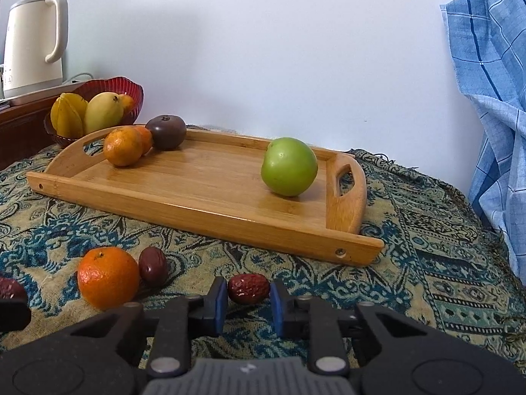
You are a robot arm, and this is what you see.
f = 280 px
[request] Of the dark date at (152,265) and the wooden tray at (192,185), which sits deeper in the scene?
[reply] wooden tray
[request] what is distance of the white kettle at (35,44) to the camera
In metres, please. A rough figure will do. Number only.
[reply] 0.41
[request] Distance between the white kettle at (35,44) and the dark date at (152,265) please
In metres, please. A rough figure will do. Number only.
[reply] 0.63
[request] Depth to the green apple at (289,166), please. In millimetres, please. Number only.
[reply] 264
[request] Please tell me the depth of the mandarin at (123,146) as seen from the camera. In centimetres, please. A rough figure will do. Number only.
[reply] 31
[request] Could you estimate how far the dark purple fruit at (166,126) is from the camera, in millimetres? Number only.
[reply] 388
